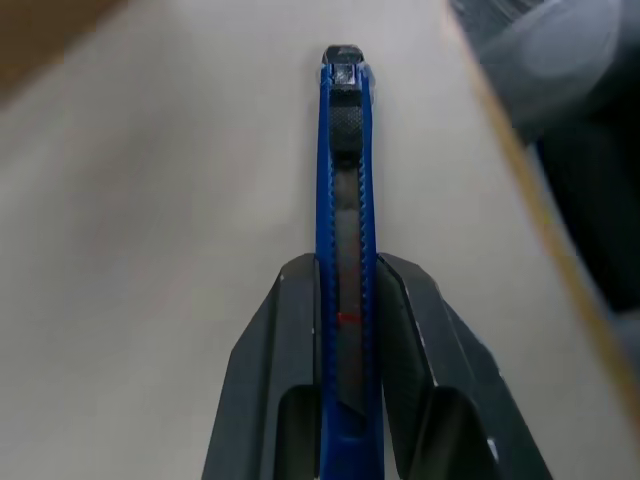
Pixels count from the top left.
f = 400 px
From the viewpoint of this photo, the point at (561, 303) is 11.2 cm away.
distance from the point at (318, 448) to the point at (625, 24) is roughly 31.7 cm
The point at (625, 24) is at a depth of 24.6 cm.
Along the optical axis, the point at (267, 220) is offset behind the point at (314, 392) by 6.6 cm.
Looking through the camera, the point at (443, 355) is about 6.2 cm away.
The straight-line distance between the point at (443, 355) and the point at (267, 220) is 7.8 cm.
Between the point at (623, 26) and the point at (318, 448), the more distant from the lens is the point at (623, 26).
